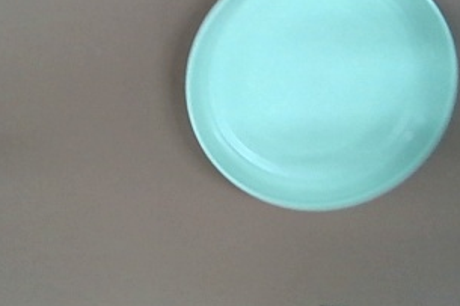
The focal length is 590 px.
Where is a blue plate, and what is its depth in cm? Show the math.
Position in the image: (323, 67)
Edge pixels: (186, 81), (456, 81)
Size in pixels = 456 - 186 = 270 px
Real size ~ 19.8 cm
Depth = focal length * real size / size in pixels = 590 * 19.8 / 270 = 43.3 cm
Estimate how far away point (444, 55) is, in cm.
42.2
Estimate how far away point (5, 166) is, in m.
0.49
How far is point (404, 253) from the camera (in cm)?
50.0
